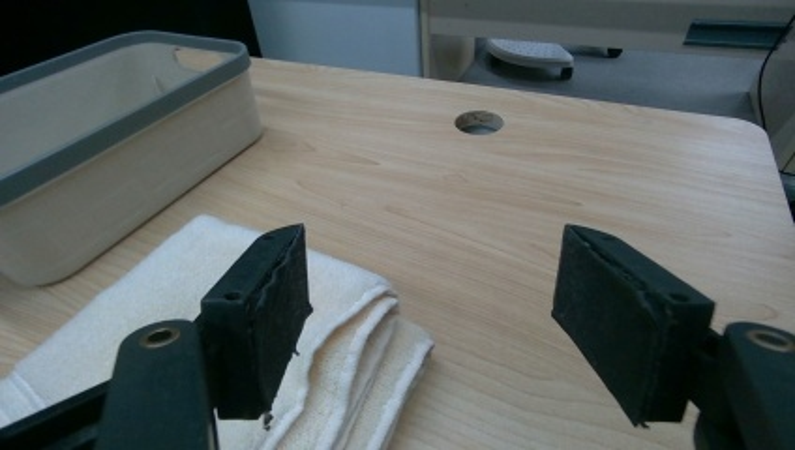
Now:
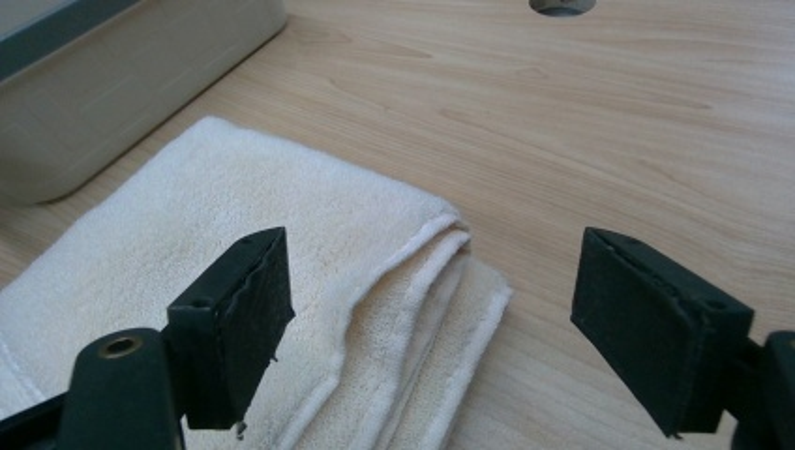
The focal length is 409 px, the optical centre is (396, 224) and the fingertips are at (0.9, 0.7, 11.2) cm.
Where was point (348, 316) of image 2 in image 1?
[310, 359]
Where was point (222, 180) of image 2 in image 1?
[216, 264]
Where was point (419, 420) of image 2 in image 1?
[361, 437]
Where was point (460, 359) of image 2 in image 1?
[392, 391]
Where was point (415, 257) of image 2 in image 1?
[358, 316]
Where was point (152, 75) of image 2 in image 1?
[151, 179]
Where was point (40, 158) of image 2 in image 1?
[50, 247]
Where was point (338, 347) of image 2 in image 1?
[303, 383]
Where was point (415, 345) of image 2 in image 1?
[359, 381]
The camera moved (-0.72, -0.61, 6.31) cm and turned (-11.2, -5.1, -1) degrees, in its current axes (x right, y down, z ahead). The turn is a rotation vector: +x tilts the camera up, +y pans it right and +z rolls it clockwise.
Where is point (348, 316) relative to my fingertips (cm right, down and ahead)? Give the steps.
Same point in image 1: (310, 359)
Lens distortion: small
Corrected for the turn = (310, 359) rotated by (11.2, 5.1, 1) degrees = (349, 272)
Disparity in y = 272 - 316 = -44 px
Pixels from centre = 272 - 224 = 48 px
Depth = (focal length · move down - pixels from centre · move ahead) / disparity = (409 · (-0.61) - 48 · 6.31) / (-44) = (-249.49 - 302.88) / (-44) = -552.37 / (-44) = 12.6 cm
Right of the camera = (x - centre x) · depth / focal length = (348 - 396) · 12.6 / 409 = -1.5 cm
Down from the camera = (y - centre y) · depth / focal length = (316 - 224) · 12.6 / 409 = 2.8 cm
From the fingertips = (right, down, depth) - fingertips = (-1.5, 2.8, 12.6) - (0.9, 0.7, 11.2) = (-2.4, 2.1, 1.4) cm
If I closed now, would that point be between the fingertips? no
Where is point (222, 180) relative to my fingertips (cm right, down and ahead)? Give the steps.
Same point in image 1: (216, 264)
Lens distortion: small
Corrected for the turn = (216, 264) rotated by (11.2, 5.1, 1) degrees = (258, 181)
Disparity in x = 258 - 222 = 36 px
Pixels from centre = 258 - 396 = -138 px
Depth = (focal length · move right - pixels from centre · move ahead) / disparity = (409 · (-0.72) - (-138) · 6.31) / 36 = (-294.48 - (-870.78)) / 36 = 576.3 / 36 = 16.0 cm
Right of the camera = (x - centre x) · depth / focal length = (222 - 396) · 16.0 / 409 = -6.8 cm
Down from the camera = (y - centre y) · depth / focal length = (180 - 224) · 16.0 / 409 = -1.7 cm
From the fingertips = (right, down, depth) - fingertips = (-6.8, -1.7, 16.0) - (0.9, 0.7, 11.2) = (-7.7, -2.4, 4.8) cm
If I closed now, would that point be between the fingertips? no
